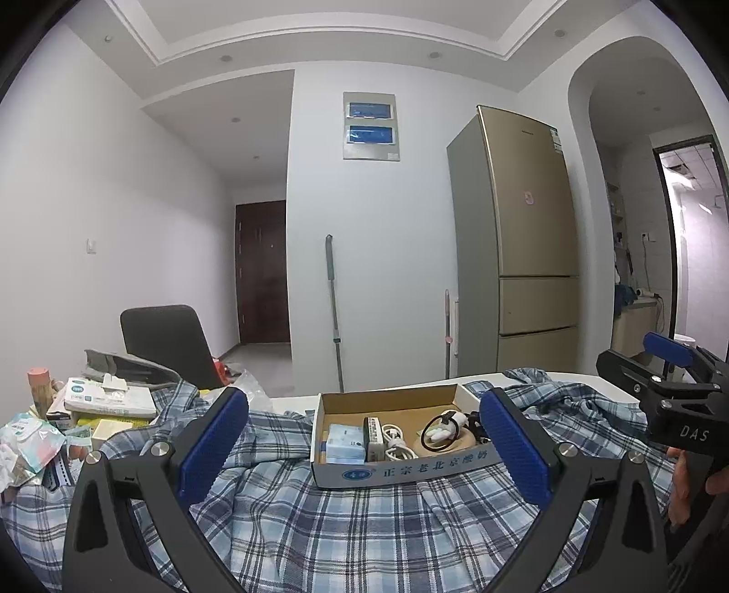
From the camera's viewpoint, the farther of the surface at <335, 346> and the surface at <248, 195> is the surface at <248, 195>.
From the lens, the surface at <309, 272> is about 1.46 m away.
From where the picture was taken, the surface at <557, 161> is about 1.03 m away.
Measured from the camera, the surface at <453, 125> is 1.45 m away.
The surface at <364, 111> lies at roughly 1.39 m from the camera.
